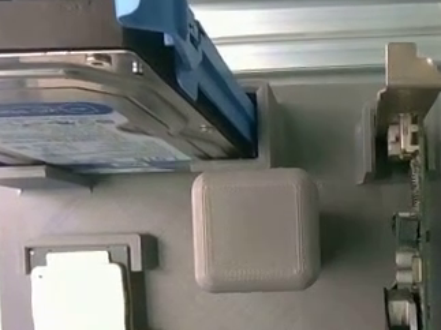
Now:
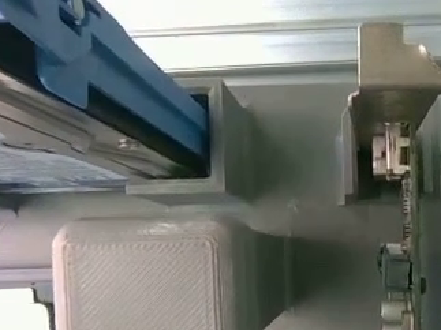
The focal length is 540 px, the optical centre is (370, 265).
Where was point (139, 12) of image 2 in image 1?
hidden
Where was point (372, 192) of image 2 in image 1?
[384, 173]
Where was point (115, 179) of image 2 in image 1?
[181, 160]
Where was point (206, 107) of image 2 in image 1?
[255, 102]
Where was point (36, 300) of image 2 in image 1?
[110, 261]
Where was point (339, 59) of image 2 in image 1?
[355, 63]
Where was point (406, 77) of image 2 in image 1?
[418, 79]
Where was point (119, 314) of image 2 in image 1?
[238, 229]
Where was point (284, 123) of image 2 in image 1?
[312, 116]
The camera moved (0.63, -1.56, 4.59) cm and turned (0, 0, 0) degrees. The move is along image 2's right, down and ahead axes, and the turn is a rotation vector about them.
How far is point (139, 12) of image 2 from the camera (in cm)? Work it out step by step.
Match in image 1: hidden, so can't triangulate
Depth ≈ 22.0 cm
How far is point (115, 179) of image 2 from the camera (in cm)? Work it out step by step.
Match in image 1: (181, 160)
Lens distortion: small
Corrected for the turn = (181, 160) rotated by (0, 0, 0) degrees = (181, 160)
Parallax in x = 181 - 115 = 66 px
Pixels from centre = 181 - 370 = -189 px
Depth = (focal length · move right - pixels from centre · move ahead) / parallax = (540 · 0.63 - (-189) · 4.59) / 66 = (340.2 - (-867.51)) / 66 = 1207.71 / 66 = 18.3 cm
